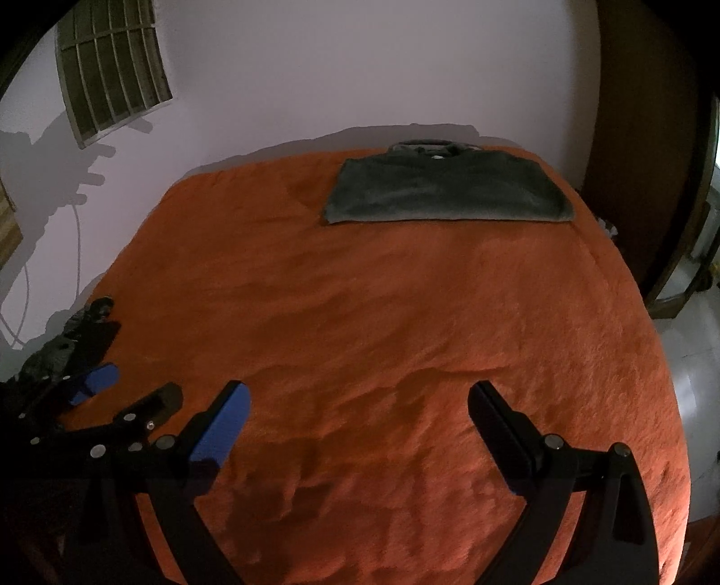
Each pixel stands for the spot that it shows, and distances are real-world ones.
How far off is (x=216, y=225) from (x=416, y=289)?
0.56 meters

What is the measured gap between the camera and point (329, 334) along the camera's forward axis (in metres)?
0.40

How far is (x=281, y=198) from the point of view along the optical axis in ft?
2.25

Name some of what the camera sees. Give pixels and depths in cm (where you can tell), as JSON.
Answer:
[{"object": "orange bed cover", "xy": [383, 306], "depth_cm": 41.5}, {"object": "barred vent", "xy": [113, 68]}, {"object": "dark grey folded garment", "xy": [450, 191], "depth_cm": 53.4}]

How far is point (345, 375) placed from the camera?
13.92 inches

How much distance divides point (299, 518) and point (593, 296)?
0.55 metres

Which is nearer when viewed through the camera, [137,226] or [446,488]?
[446,488]

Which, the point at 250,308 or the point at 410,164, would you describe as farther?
the point at 410,164

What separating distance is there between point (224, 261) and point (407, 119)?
92.9 centimetres

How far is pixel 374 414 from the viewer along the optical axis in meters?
0.31

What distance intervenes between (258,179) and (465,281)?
28.58 inches

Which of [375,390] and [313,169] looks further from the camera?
[313,169]

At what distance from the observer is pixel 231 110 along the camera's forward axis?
0.93m

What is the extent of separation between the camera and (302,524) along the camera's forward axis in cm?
23.3

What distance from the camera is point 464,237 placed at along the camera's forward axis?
1.590 ft

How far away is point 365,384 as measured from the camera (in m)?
0.34

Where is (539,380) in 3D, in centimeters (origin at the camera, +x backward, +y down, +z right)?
(-29.9, 10.3, 23.7)

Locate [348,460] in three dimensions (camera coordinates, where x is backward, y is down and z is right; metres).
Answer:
(-0.281, 0.180, -0.012)
